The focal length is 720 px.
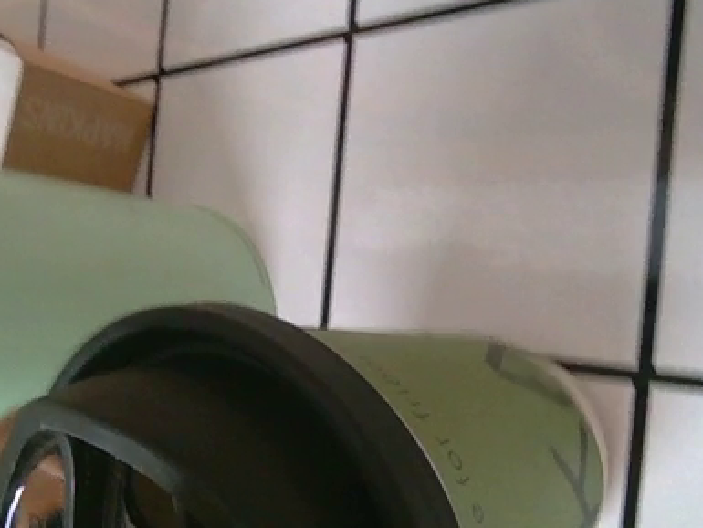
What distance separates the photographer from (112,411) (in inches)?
3.48

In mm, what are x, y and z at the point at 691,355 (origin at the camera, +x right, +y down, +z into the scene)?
(79, 21, 170)

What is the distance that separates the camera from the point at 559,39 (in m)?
0.199

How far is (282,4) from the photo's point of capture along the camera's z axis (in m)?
0.263

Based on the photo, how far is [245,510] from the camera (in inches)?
3.03

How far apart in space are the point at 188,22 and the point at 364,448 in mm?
249

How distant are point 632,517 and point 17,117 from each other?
237 mm

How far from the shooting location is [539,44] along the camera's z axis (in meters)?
0.202

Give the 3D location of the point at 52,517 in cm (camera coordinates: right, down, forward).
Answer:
(-4.6, 3.8, 10.4)

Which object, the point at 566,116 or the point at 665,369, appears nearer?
the point at 665,369

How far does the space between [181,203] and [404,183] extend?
104mm

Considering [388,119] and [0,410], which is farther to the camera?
[388,119]

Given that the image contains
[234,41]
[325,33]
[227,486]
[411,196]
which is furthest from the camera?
[234,41]

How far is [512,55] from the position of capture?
0.207 m

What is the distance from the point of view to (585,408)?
0.181 meters

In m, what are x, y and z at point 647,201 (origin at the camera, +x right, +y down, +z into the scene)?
(0.072, -0.015, 0.180)

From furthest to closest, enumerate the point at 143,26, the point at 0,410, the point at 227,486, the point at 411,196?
the point at 143,26 > the point at 411,196 > the point at 0,410 > the point at 227,486

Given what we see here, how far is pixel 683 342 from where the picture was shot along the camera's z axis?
17.1cm

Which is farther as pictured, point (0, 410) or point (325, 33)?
point (325, 33)

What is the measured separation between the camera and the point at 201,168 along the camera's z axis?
0.280 meters

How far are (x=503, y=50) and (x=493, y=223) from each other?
49mm

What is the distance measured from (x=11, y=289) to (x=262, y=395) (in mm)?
112
